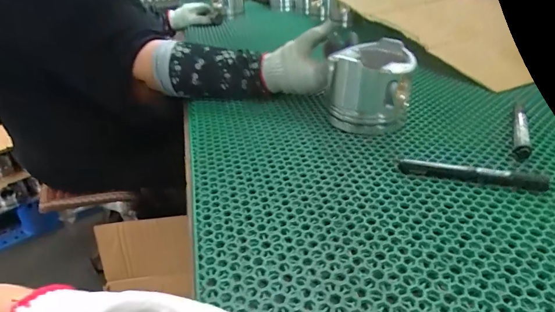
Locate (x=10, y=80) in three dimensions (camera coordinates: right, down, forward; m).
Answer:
(-0.514, -0.145, 0.690)

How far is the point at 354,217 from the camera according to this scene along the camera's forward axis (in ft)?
1.140

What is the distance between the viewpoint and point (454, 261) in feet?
0.978

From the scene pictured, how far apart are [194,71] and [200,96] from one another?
55 millimetres

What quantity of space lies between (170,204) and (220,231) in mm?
762

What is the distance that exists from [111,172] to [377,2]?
74.5cm

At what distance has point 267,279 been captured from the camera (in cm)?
29.6

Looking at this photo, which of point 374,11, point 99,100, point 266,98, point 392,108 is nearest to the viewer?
point 392,108

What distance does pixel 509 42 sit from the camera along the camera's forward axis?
0.713 m

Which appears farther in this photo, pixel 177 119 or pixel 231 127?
pixel 177 119

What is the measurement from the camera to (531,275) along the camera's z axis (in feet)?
0.929

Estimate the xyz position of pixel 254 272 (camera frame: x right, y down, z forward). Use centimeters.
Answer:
(-1.9, 9.8, 30.3)

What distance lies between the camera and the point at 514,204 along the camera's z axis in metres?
0.351

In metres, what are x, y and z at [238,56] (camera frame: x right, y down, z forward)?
(-0.057, -0.145, 0.524)

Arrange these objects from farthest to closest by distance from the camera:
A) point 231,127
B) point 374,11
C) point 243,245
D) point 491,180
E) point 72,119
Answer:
1. point 374,11
2. point 72,119
3. point 231,127
4. point 491,180
5. point 243,245

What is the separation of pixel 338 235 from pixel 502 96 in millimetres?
396

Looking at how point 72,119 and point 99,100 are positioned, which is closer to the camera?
point 99,100

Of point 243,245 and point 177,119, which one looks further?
point 177,119

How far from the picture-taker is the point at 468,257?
30.1cm

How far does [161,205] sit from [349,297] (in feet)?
2.858

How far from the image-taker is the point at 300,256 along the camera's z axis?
0.313 m

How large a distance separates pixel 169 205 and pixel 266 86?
635 millimetres

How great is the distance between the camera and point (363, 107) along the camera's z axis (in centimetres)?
46.1
